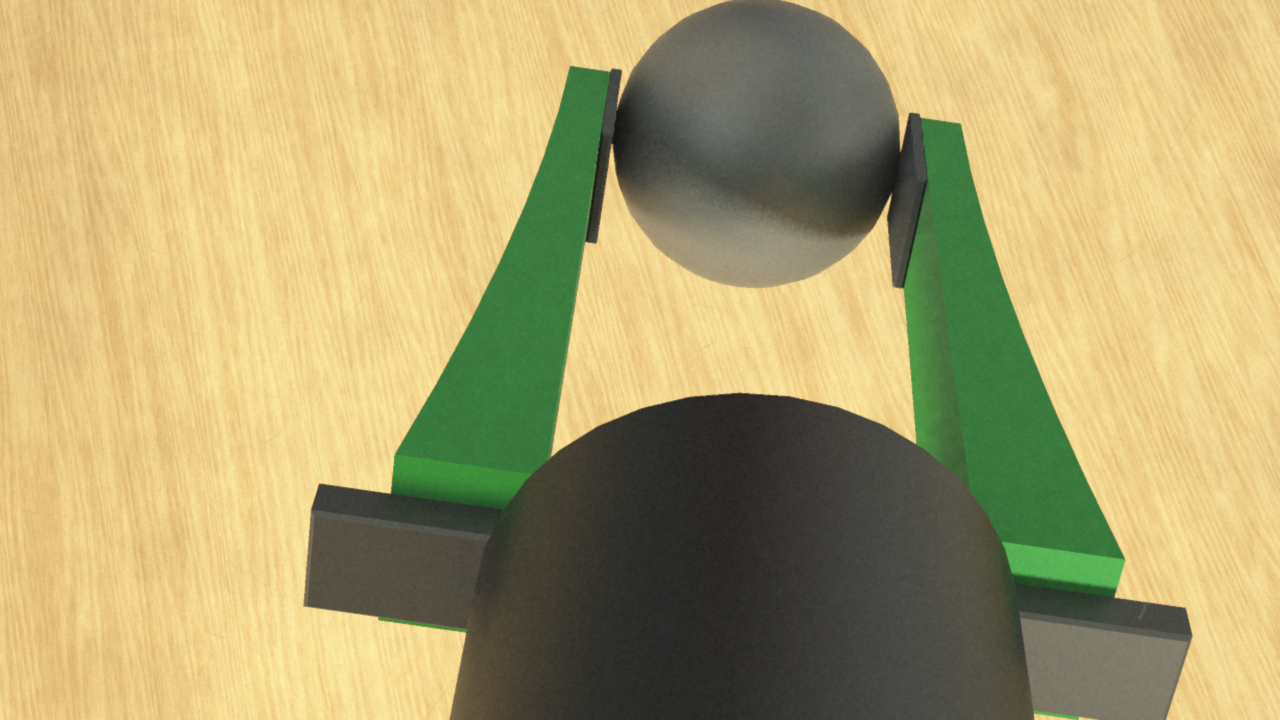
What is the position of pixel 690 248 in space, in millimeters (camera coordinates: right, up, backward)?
(7, 16, -342)

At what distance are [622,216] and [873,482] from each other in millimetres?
1375

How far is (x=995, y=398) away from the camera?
276 mm

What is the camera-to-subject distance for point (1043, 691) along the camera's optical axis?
9.88 inches

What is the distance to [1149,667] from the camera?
0.816 ft

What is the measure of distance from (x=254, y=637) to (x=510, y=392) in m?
1.213

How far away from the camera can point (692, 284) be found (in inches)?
61.69

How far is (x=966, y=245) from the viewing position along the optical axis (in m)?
0.311

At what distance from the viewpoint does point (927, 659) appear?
205 millimetres

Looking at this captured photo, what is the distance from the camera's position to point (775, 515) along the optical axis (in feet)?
0.707

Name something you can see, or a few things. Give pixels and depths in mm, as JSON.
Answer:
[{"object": "ball", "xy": [756, 143], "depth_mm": 330}]

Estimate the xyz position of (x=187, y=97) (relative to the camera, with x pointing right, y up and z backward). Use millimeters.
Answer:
(-317, 184, -1652)

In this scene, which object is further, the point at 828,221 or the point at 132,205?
the point at 132,205

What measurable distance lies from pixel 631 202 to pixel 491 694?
0.146 meters

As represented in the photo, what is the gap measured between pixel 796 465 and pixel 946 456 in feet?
0.189

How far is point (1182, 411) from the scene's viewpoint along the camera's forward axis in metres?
1.512

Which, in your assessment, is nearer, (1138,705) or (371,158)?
(1138,705)

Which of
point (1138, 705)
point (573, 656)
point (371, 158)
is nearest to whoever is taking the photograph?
point (573, 656)
